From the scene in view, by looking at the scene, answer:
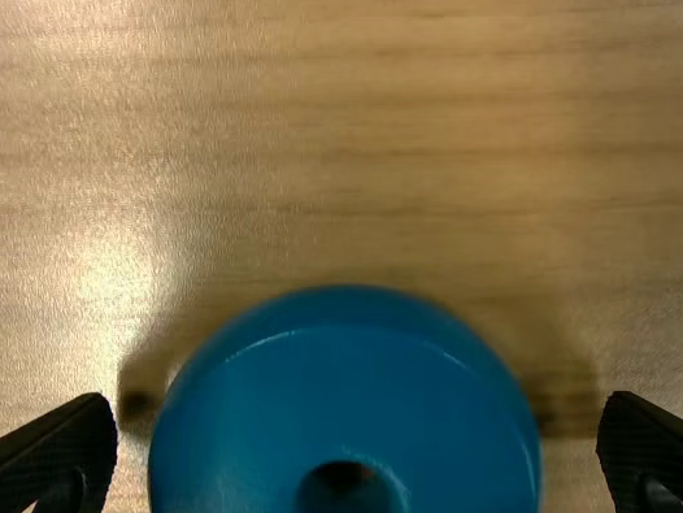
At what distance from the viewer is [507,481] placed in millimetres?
80

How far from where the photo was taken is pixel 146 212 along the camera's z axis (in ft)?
0.310

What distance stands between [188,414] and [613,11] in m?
0.098

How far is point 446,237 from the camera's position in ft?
0.303

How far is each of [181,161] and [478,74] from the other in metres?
0.056

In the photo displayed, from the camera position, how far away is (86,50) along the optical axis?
8.9cm

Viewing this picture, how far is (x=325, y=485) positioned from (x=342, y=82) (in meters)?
0.071

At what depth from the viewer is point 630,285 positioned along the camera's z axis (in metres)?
0.092

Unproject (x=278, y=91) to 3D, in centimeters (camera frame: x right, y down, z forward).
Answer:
(-1.1, -2.9, 8.9)

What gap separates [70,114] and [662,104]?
10.6 cm

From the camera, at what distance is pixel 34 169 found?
0.094 meters

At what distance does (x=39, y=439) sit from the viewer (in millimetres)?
77

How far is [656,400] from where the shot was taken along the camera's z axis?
0.096 metres

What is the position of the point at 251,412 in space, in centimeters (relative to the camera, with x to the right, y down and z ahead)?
(-1.4, 2.4, 8.0)
